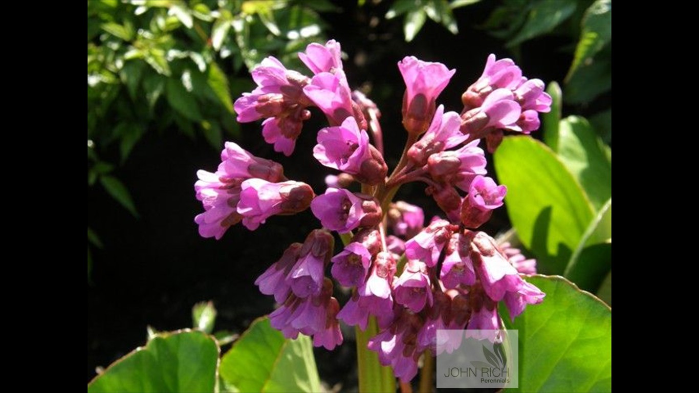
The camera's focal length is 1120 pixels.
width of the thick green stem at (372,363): 13 mm
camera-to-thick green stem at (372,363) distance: 463 mm
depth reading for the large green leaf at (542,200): 594 mm
